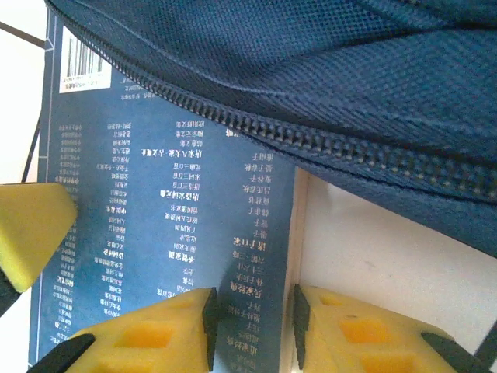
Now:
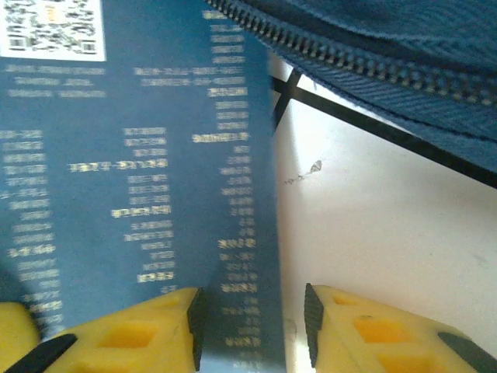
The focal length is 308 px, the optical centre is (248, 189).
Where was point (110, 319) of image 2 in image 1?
on the gripper
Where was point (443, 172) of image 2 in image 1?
[336, 192]
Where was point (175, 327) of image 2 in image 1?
on the gripper
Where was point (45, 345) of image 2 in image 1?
on the gripper
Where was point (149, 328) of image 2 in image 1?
on the gripper
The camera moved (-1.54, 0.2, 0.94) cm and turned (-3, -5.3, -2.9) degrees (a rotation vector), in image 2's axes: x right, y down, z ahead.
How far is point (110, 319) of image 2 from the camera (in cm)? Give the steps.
Match in image 1: it moves with the camera, so can't triangulate
Estimated depth ≈ 7.0 cm
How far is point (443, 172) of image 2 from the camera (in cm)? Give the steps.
Match in image 1: (336, 192)
Lens distortion: small
Without the rotation = (336, 192) rotated by (3, 5.3, 2.9) degrees = (368, 181)
Parallax in x = 368 − 443 = -75 px
Pixels from centre = 368 − 248 = 120 px
Depth = (focal length × move right − pixels from centre × move ahead) ÷ parallax = (308 × (-1.54) − 120 × 0.94) ÷ (-75) = (-474.32 − 112.8) ÷ (-75) = -587.12 ÷ (-75) = 7.8 cm
